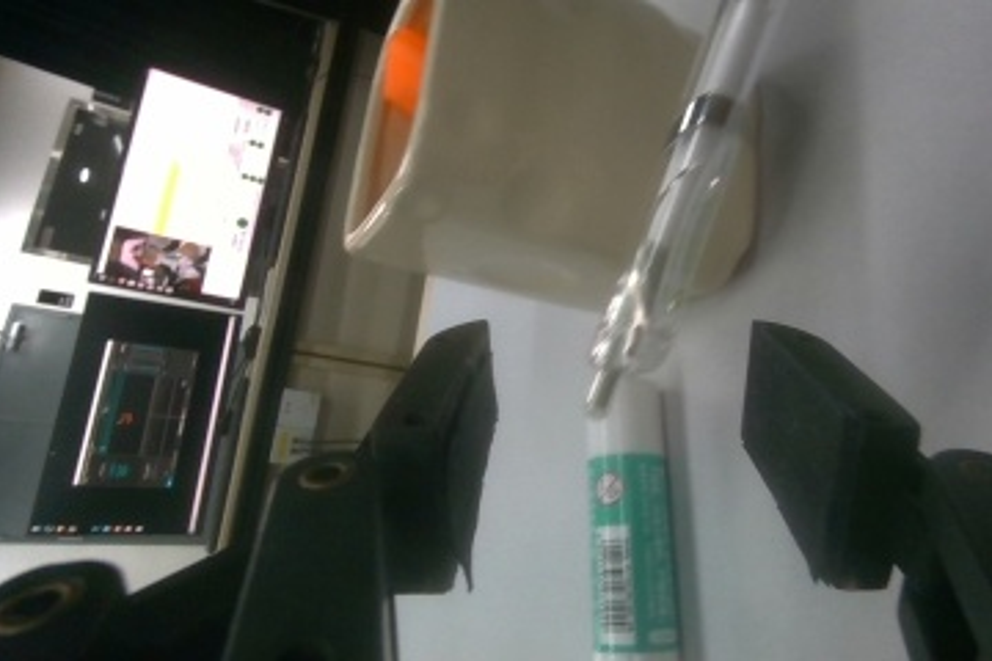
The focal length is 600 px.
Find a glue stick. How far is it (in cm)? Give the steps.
Pixel: (632, 549)
Edges: (592, 520), (669, 518)
Span in the image = sqrt((669 - 592)^2 + (520 - 518)^2) = 77 px
Real span ≈ 2.4 cm
Depth = focal length * real span / span in the image = 600 * 2.4 / 77 = 18.7 cm
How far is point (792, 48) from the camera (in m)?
0.188
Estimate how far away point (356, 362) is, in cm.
150.2
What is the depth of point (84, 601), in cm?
5.5
